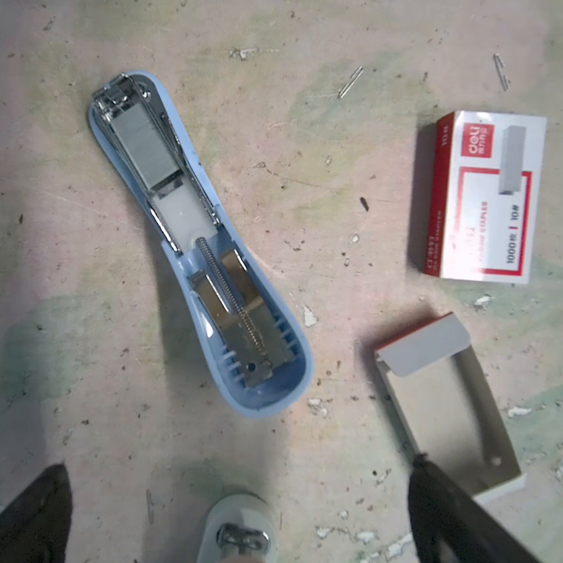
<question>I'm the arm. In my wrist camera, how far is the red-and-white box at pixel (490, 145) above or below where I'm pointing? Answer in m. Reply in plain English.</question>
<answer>In tool coordinates, the vertical delta from the gripper's pointing axis to the red-and-white box is 0.060 meters up.</answer>
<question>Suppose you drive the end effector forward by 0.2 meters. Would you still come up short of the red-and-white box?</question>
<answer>no</answer>
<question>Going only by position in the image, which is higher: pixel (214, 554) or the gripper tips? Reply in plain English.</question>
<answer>In the image, the gripper tips appear higher than pixel (214, 554).</answer>
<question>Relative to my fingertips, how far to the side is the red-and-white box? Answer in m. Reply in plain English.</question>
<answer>The side-to-side move that centers the gripper on the red-and-white box is 0.084 meters right.</answer>
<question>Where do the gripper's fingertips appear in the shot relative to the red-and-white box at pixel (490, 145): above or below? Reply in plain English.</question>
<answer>The gripper's fingertips appear below the red-and-white box at pixel (490, 145) in the shot.</answer>
